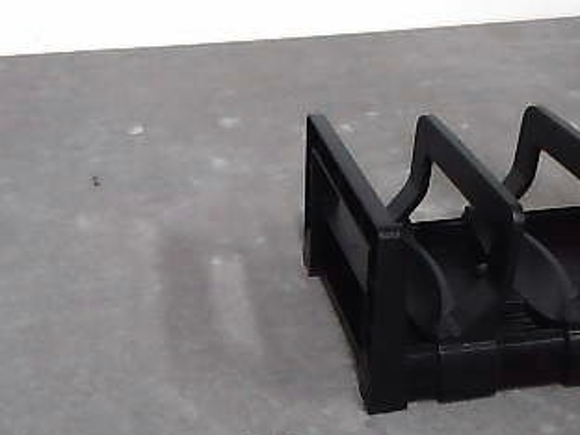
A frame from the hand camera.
Operator: Check whether the distance from the camera to the spot at pixel <553, 408> exceeds 60 centimeters.
Robot: no
Operator: What distance is the spot at pixel <77, 263> from the camera at, in centimeters? A rough figure will do. Tell me briefly.
Robot: Looking through the camera, the spot at pixel <77, 263> is about 42 centimeters away.
Operator: Is the spot at pixel <545, 181> further away from the camera than the spot at pixel <474, 103>?
Robot: no
